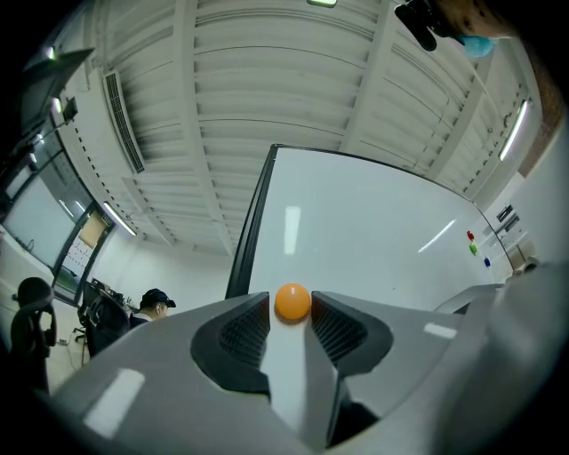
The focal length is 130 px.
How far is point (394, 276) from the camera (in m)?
0.115
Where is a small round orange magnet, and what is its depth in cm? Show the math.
Position in the image: (292, 302)
Edge pixels: (292, 283), (292, 322)
Size in pixels = 322 - 283 = 39 px
Real size: about 2.9 cm
Distance = focal length * real size / size in pixels = 130 * 2.9 / 39 = 9.7 cm
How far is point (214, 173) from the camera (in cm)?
159.4
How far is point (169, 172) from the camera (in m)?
1.525
